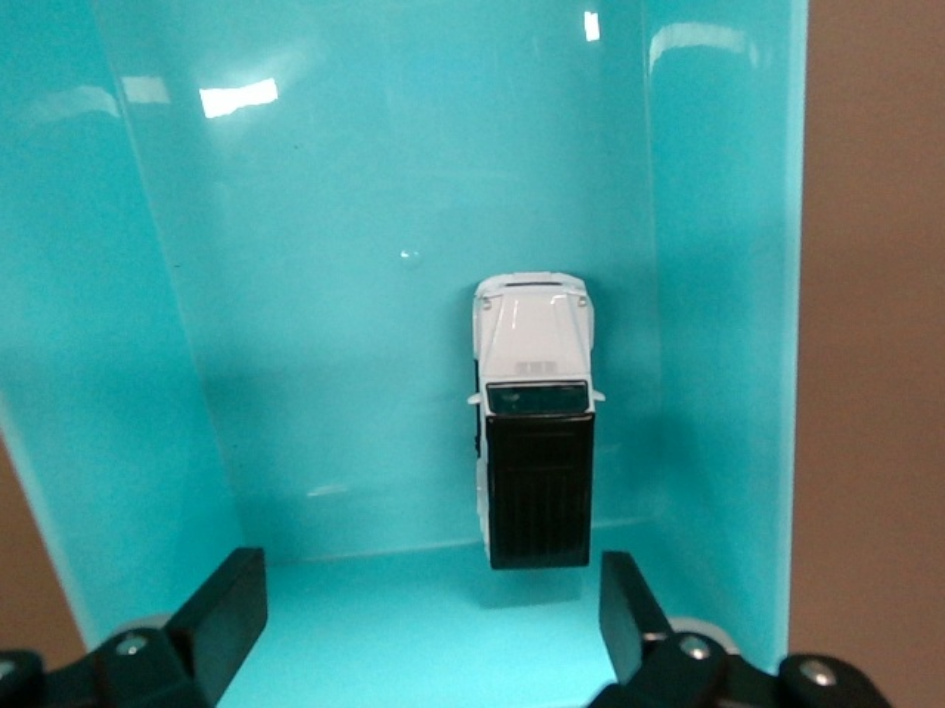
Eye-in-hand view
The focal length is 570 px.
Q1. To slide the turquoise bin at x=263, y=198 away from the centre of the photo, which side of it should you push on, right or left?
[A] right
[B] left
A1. A

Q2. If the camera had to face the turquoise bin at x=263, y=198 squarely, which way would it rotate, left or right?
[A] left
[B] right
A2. A

